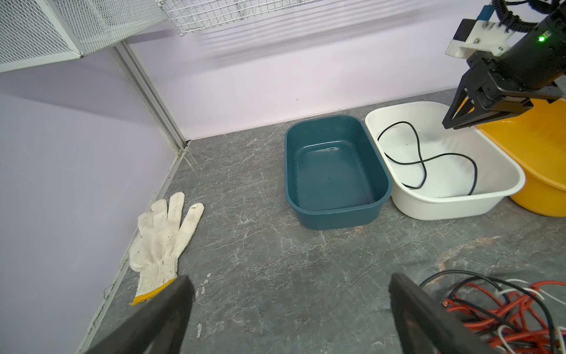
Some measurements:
Prompt: If the white bin at column 441, row 201 were picked up and set down at the white knit glove, which way would it have moved across the image: left or right?
Response: Left.

Prompt: Does 10 centimetres of forward motion undershoot the white knit glove, in terms of where the gripper's fingertips end up?
Response: Yes.

